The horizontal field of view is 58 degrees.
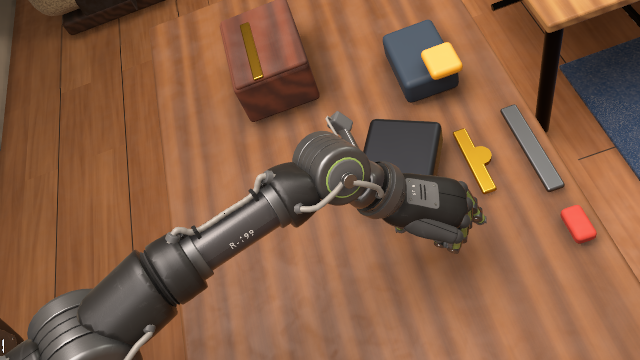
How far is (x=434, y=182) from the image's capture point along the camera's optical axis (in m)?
0.660

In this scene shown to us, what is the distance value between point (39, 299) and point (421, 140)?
1.553 meters

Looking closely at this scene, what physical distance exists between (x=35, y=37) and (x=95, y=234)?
1238 mm

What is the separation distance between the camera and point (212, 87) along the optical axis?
1070 millimetres

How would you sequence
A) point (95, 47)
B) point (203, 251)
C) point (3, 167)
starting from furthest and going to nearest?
point (95, 47)
point (3, 167)
point (203, 251)

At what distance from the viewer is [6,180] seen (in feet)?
7.232

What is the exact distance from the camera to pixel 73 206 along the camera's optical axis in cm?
205.1

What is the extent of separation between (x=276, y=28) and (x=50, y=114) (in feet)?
5.658

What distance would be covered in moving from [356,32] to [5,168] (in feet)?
5.820

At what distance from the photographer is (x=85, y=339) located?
0.519 m

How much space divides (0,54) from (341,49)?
213.1 cm

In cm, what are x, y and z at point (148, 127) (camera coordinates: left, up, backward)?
(65.1, 19.9, -217.1)

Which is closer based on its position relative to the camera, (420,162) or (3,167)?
(420,162)

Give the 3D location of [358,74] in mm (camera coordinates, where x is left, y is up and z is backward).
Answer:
(-67, 184, -1000)

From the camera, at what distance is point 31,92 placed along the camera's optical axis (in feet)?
8.054

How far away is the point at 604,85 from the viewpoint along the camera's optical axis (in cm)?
176.9

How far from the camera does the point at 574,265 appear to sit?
736 mm

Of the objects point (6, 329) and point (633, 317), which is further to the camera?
point (6, 329)

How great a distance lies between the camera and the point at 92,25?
2.568 metres

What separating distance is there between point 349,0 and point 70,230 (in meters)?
1.386

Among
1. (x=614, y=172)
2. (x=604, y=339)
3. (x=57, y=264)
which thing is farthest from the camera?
(x=57, y=264)

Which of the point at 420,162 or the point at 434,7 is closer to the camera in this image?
the point at 420,162

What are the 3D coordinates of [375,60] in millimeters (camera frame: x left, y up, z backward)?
(-98, 210, -1007)
